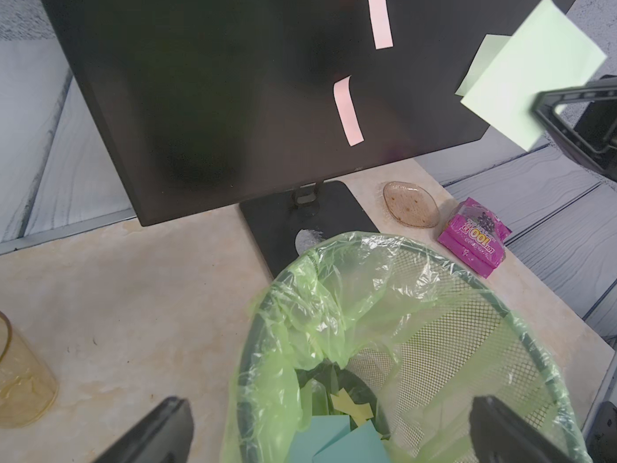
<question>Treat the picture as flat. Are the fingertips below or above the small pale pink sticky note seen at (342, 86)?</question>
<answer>below</answer>
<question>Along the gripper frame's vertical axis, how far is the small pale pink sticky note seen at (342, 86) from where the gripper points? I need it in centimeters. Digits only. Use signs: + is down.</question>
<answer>-7.1</answer>
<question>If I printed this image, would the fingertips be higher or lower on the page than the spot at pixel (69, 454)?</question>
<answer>higher</answer>
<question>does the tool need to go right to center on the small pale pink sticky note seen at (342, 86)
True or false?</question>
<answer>true</answer>
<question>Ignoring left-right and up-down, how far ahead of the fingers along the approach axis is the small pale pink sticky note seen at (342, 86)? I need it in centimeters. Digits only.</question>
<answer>28.1</answer>
